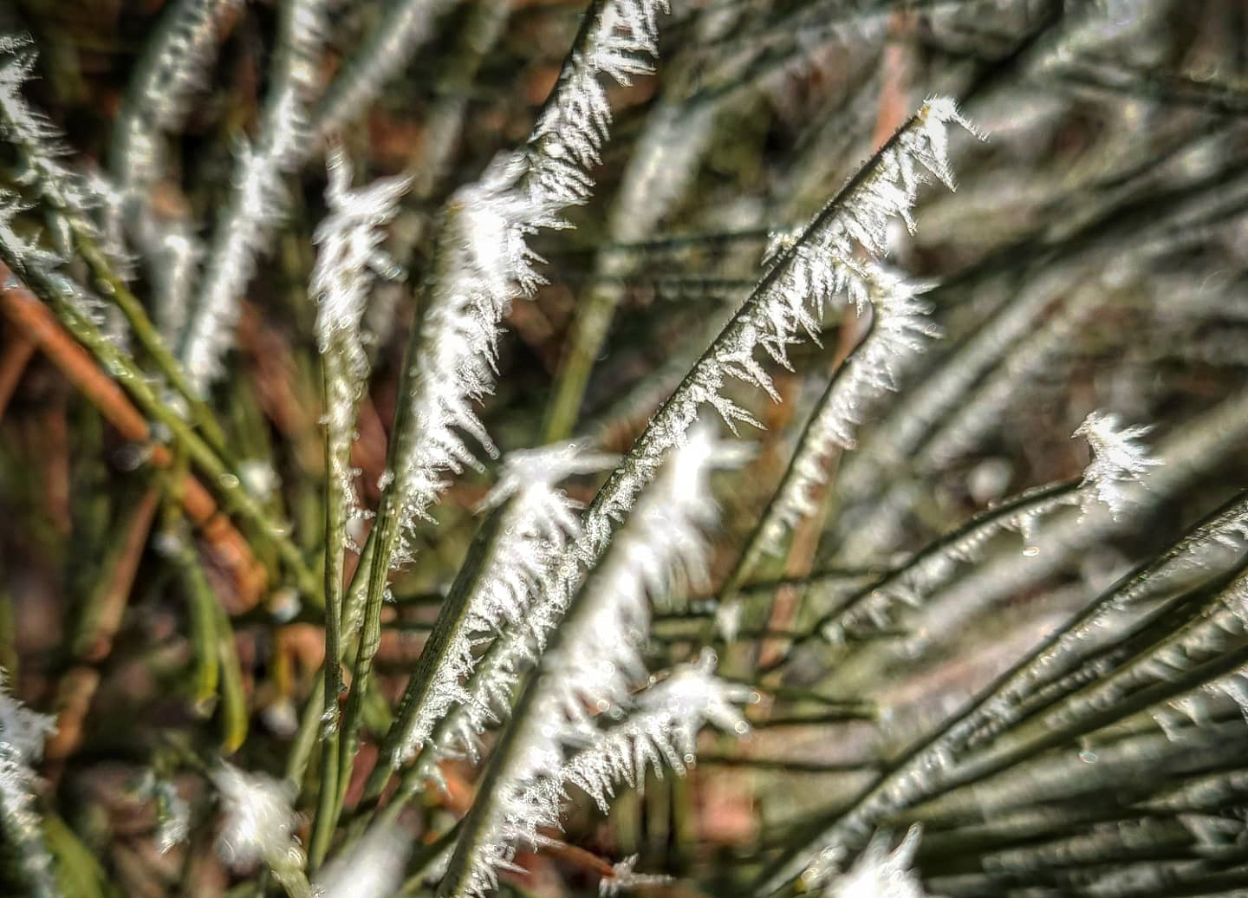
Tell me the distance between the camera and the green plant stem at (331, 609). (in centimetres) 6.9
What's the 3D distance the green plant stem at (331, 609) to the hoarfrost on stem at (1114, 458) in centimetres? 5.0
how far between the surface at (562, 562) and the surface at (793, 492)
(in centimetres) 2.8
i need the depth for the hoarfrost on stem at (1114, 458)
(in centimetres) 7.0
Straight-line distance, the surface at (867, 198) to the surface at (832, 236) in centimetres? 0.3
